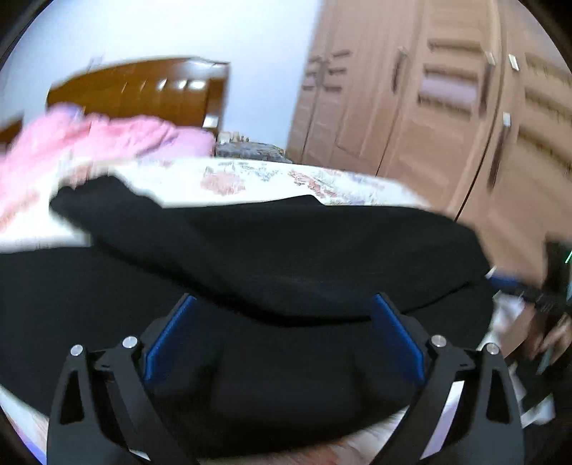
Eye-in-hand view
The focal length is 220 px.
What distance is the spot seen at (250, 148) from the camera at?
155.0 cm

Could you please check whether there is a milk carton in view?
No, there is no milk carton in view.

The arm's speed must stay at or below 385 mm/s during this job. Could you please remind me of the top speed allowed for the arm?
385 mm/s

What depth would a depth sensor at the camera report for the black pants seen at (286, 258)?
24.0 cm

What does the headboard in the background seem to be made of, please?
The headboard seems to be made of wood.

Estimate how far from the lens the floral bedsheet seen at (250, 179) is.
43.3 cm

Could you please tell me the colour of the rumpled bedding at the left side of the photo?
Pink

